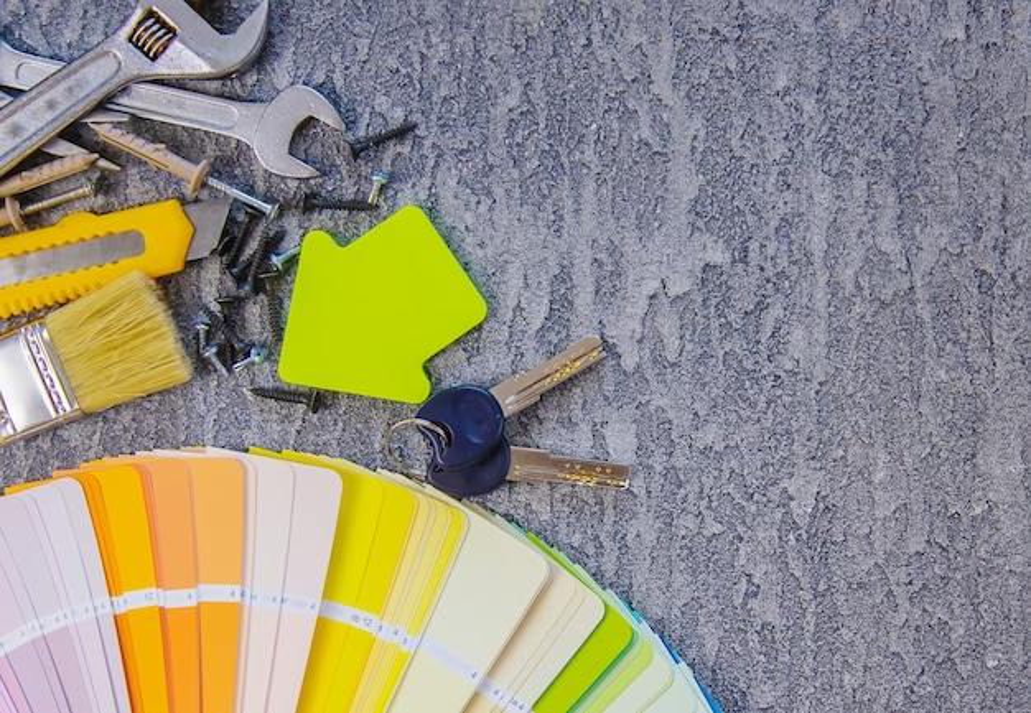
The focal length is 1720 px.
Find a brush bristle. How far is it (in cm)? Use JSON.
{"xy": [119, 343], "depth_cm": 53.6}
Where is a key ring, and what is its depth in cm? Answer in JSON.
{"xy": [410, 424], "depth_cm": 53.8}
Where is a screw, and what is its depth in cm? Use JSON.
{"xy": [180, 167], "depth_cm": 53.6}
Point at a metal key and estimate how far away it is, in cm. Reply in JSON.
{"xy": [486, 442], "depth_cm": 52.5}
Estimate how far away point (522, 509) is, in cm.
54.3
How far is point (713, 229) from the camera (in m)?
0.537
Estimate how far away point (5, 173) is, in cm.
54.2
